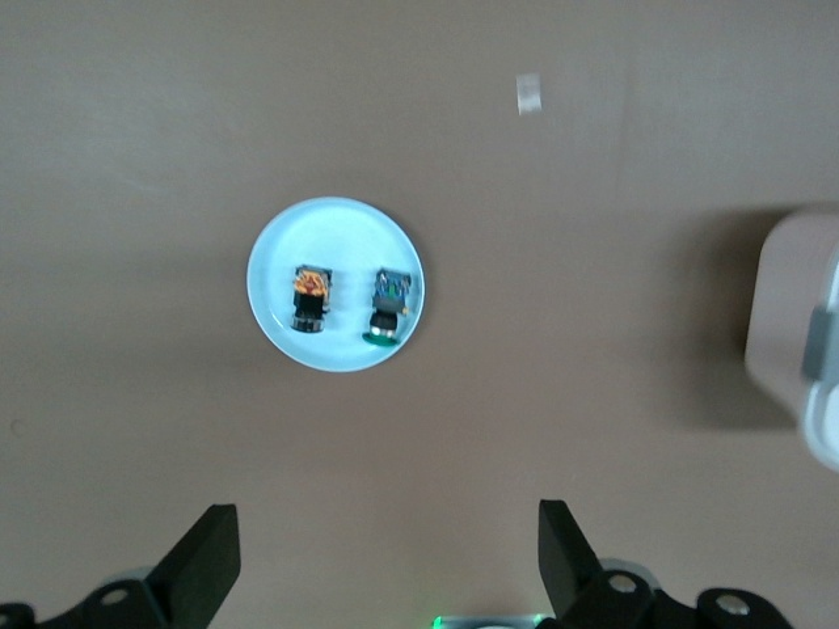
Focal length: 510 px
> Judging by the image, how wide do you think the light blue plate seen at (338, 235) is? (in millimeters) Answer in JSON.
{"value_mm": 184}
